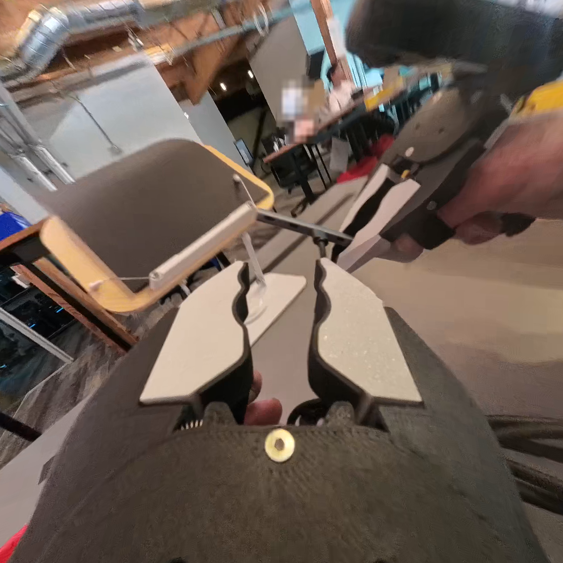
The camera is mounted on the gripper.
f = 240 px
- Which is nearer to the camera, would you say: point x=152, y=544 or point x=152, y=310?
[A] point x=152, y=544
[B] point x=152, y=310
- [A]
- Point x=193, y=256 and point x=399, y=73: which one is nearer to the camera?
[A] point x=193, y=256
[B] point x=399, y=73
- [A]
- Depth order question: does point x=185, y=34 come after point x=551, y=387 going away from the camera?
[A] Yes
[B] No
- [A]
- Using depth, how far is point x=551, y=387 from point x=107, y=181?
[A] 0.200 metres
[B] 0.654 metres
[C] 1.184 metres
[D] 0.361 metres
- [B]
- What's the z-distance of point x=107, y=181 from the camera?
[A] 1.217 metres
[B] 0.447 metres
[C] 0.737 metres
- [B]
